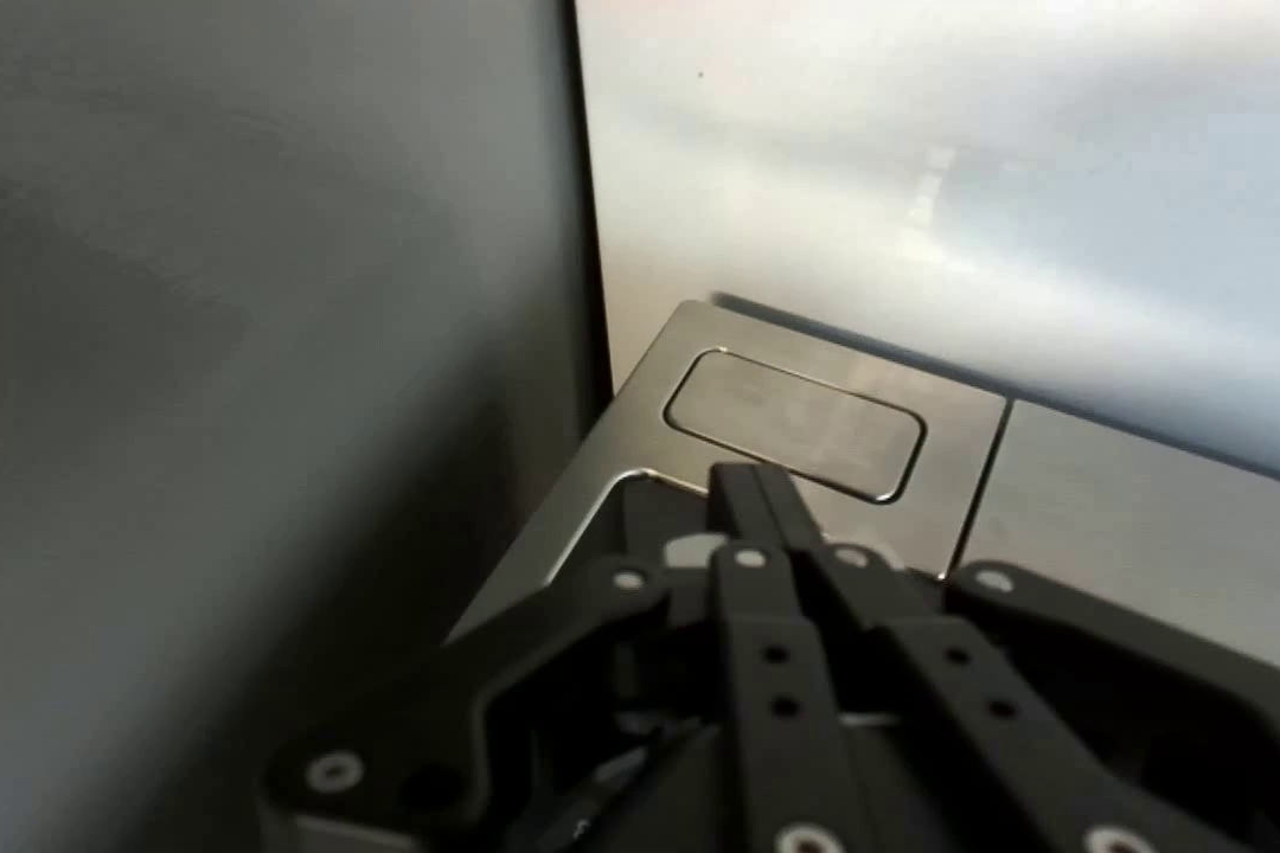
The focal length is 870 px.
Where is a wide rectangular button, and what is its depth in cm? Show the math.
Pixel: (795, 425)
Opposite edges: (684, 380), (911, 465)
Apparent size = √((911 − 684)² + (465 − 380)²) = 242 px
Physical size ≈ 6.4 cm
Depth = focal length × physical size / apparent size = 870 × 6.4 / 242 = 23.0 cm
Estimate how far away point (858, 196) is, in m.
0.23
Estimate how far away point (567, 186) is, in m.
0.28
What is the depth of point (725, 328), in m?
0.26
